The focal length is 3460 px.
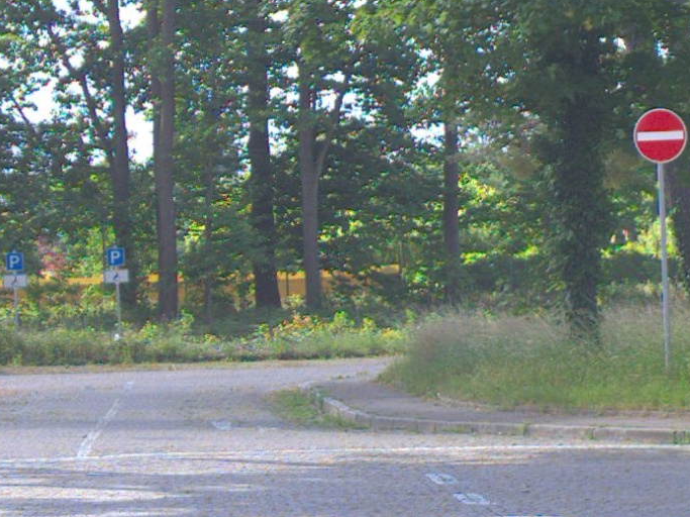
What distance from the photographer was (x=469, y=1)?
1635 inches

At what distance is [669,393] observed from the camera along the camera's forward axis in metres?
38.2

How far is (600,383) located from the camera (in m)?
40.3

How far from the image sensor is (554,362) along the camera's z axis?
43406 mm

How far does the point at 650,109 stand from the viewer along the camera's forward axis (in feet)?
144
